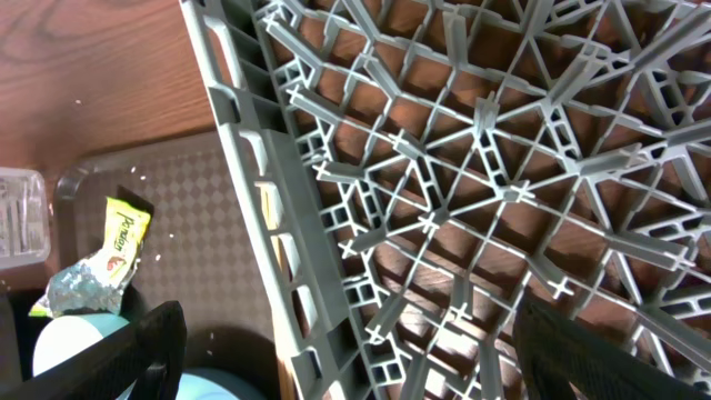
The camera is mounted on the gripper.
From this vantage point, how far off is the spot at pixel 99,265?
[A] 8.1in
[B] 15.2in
[B]
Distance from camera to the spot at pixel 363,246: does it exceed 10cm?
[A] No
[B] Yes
[B]
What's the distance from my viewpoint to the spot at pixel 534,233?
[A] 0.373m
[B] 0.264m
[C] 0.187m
[B]
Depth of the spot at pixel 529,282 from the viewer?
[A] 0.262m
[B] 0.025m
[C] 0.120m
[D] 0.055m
[A]
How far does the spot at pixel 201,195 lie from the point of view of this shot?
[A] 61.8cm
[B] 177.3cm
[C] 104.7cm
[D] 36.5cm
[D]
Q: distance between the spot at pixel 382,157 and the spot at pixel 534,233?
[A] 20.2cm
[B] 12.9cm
[B]
